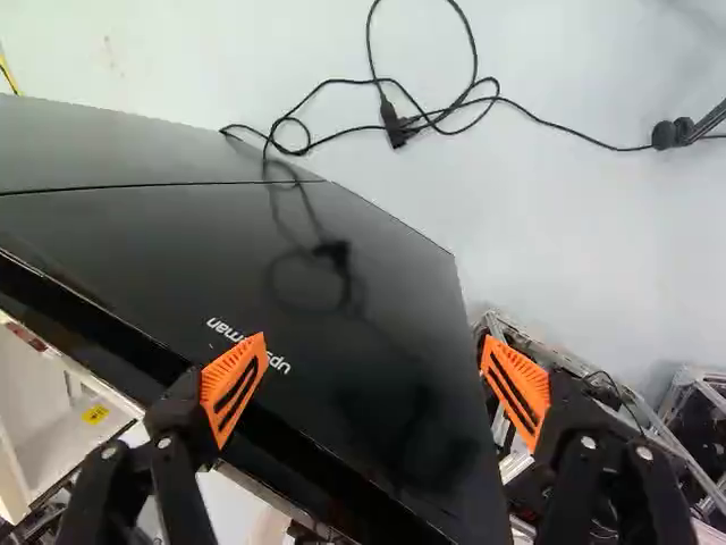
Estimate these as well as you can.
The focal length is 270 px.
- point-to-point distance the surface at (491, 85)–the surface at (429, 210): 35.6 cm
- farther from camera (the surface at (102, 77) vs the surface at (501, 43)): The surface at (102, 77)
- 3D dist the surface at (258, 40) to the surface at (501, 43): 68.8 cm
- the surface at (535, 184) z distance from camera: 77.0 cm
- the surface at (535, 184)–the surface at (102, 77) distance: 153.6 cm
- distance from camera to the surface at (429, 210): 85.2 cm
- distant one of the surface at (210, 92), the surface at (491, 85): The surface at (210, 92)
